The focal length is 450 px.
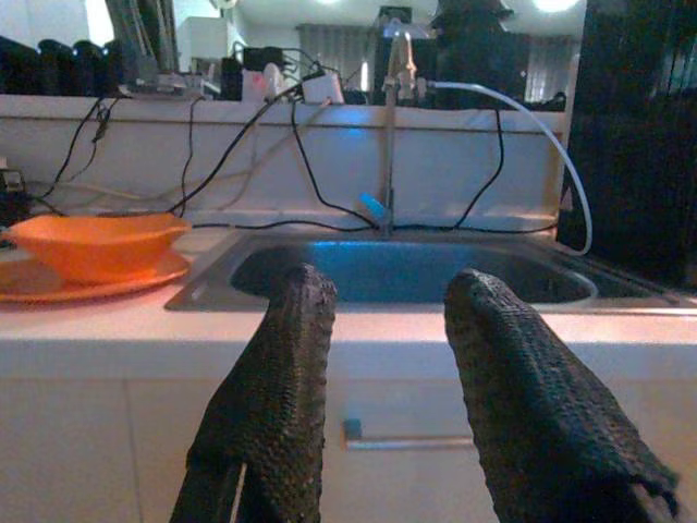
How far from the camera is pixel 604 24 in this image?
25.42 inches

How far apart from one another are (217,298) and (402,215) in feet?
1.675

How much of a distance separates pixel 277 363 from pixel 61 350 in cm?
37.1

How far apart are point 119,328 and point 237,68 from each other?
0.628 m

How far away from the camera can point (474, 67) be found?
857 millimetres

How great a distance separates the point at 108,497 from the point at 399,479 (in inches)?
10.73

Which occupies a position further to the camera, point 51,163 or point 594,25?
point 51,163

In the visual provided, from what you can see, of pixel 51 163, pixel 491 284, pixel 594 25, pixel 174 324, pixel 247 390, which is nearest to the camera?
pixel 247 390

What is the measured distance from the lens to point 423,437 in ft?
1.299

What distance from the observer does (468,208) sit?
34.49 inches

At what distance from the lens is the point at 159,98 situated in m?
0.769

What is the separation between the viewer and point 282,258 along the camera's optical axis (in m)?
0.729

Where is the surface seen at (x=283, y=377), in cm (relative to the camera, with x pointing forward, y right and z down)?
(6.6, -1.0, 1.8)

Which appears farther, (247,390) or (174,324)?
(174,324)

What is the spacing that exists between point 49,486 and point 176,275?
225mm

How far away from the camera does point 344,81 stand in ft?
2.692

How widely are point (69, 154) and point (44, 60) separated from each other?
189 millimetres

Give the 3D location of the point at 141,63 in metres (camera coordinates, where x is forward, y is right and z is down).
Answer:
(0.861, -0.414, -0.385)

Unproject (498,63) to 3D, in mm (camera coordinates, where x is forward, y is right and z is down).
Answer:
(852, 285, -380)

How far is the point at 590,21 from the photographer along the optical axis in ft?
2.220

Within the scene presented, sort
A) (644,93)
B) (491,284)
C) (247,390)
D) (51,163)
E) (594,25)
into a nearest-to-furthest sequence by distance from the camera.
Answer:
(247,390) < (491,284) < (644,93) < (594,25) < (51,163)

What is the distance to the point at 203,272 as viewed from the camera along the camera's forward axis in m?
0.542
